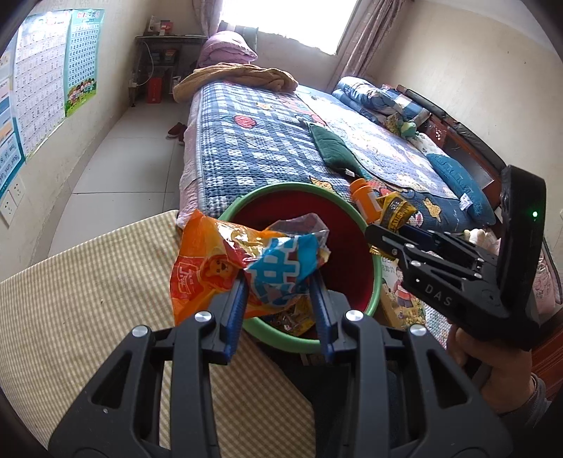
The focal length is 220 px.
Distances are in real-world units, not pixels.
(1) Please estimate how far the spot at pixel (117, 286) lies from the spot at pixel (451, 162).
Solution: 6.2 ft
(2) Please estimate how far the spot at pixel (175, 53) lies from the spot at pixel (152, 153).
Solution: 4.4 ft
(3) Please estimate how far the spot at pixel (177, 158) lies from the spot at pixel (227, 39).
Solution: 4.1 ft
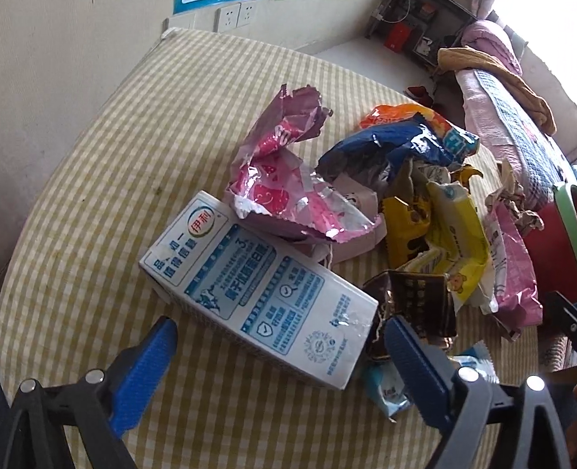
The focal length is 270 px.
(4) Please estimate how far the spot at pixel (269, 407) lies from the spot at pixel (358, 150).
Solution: 0.5 ft
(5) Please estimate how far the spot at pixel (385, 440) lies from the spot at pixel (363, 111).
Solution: 1.0 ft
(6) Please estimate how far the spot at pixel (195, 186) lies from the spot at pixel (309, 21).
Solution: 4.0 ft
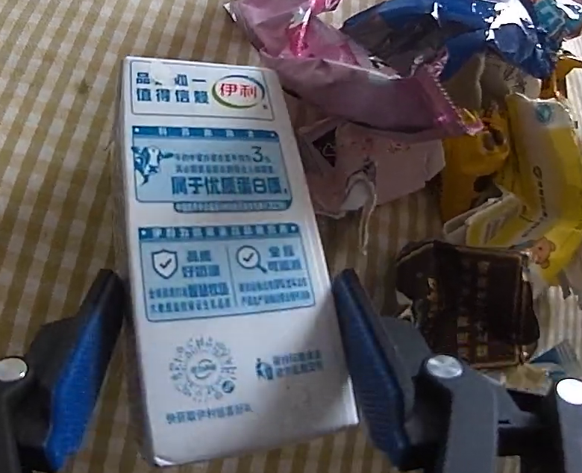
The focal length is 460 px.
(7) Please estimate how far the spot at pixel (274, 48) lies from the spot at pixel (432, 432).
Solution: 0.4 ft
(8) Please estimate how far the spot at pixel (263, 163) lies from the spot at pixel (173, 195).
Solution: 0.1 ft
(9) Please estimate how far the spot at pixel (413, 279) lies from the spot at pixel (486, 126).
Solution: 0.3 ft
